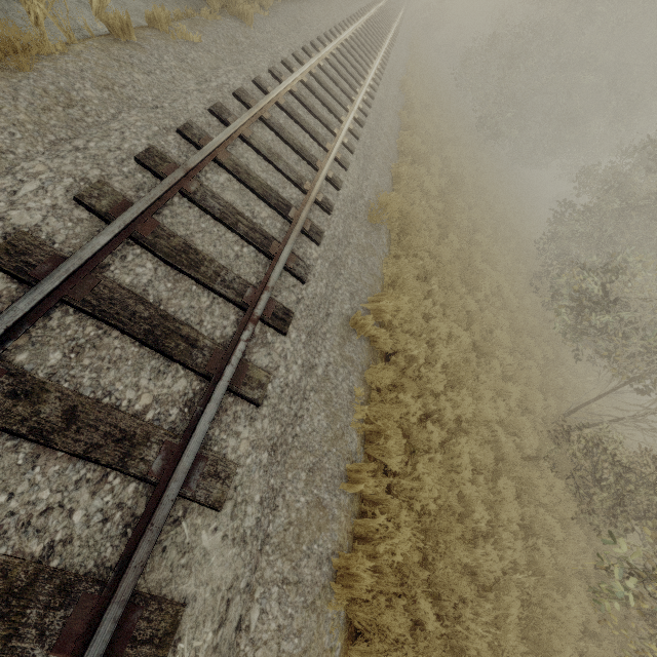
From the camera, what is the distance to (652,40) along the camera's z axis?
20.5 metres

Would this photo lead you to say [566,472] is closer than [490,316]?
Yes

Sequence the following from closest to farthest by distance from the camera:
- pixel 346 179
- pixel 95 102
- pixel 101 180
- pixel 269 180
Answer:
pixel 101 180 → pixel 95 102 → pixel 269 180 → pixel 346 179

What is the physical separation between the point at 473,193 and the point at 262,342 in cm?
1640

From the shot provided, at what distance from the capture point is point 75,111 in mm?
3787

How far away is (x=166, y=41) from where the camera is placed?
557 centimetres

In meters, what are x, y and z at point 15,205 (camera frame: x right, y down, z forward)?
(-2.70, -1.06, 2.83)

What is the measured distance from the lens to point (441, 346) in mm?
7211

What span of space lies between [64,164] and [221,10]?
25.4 feet

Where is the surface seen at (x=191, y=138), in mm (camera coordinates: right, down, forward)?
(-1885, -2620, 4520)

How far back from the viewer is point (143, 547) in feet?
7.12

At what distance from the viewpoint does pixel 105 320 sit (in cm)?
281

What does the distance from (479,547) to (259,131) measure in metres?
7.96

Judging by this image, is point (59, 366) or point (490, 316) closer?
point (59, 366)

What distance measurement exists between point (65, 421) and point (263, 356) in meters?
1.83

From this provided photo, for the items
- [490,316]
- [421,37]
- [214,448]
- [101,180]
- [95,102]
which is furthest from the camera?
[421,37]

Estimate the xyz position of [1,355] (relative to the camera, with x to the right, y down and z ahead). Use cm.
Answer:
(-232, 19, 233)

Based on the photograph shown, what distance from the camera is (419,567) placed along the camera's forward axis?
4484 millimetres

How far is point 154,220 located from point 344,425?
3.27 meters

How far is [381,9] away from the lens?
73.6ft

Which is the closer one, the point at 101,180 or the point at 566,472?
the point at 101,180

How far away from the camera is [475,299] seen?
1038 cm
